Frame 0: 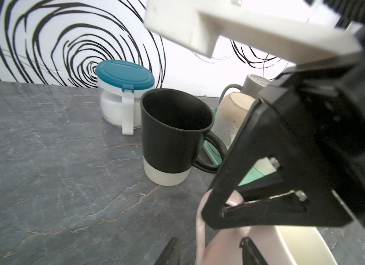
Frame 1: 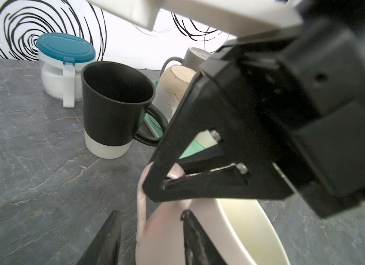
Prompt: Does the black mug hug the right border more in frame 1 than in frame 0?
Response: no

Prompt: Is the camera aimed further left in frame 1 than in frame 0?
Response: no

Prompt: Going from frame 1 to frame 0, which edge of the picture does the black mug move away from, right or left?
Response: left

